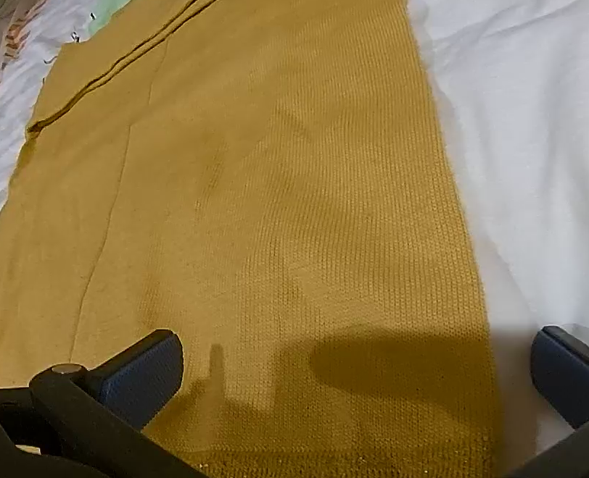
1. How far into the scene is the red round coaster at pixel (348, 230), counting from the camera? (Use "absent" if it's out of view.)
absent
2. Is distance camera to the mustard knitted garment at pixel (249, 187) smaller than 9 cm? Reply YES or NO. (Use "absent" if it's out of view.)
NO
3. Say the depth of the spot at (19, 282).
Its depth is about 32.8 cm.
